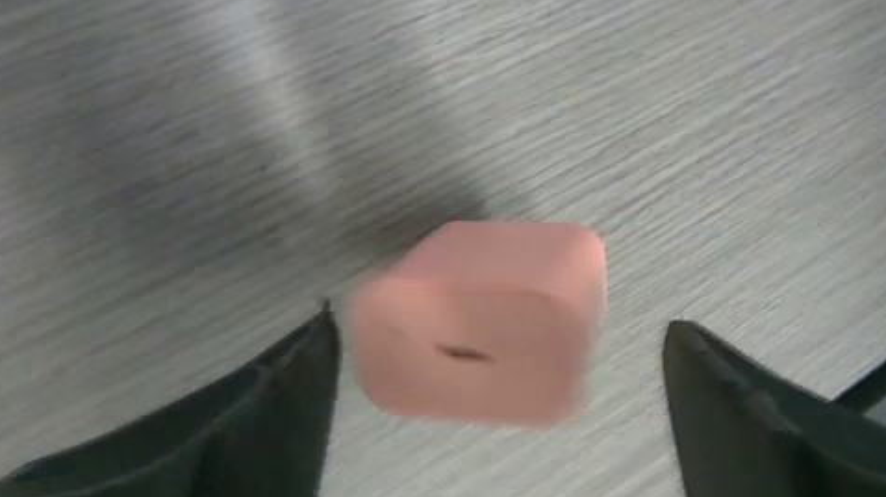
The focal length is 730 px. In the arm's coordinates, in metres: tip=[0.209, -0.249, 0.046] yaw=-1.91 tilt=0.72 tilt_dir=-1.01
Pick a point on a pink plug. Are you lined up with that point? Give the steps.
Pink plug: at (477, 329)
Where the gripper would land if it went straight down: (506, 330)
Gap right in the picture: about -0.014 m
Gap up in the picture: about 0.009 m
Picture right, in the arm's axes = (cos(yaw), sin(yaw)) = (cos(-1.91), sin(-1.91)) = (-0.333, -0.943)
Picture up, in the arm's axes = (-sin(yaw), cos(yaw)) = (0.943, -0.333)
Move = gap right * picture right + gap up * picture up = -0.014 * (-0.333, -0.943) + 0.009 * (0.943, -0.333) = (0.013, 0.010) m
Goal = tip + move = (0.209, -0.249) + (0.013, 0.010) = (0.222, -0.239) m
Length of the move = sqrt(0.013^2 + 0.010^2) = 0.016 m
Lined up (within 0.02 m)? 0.016 < 0.02, so yes
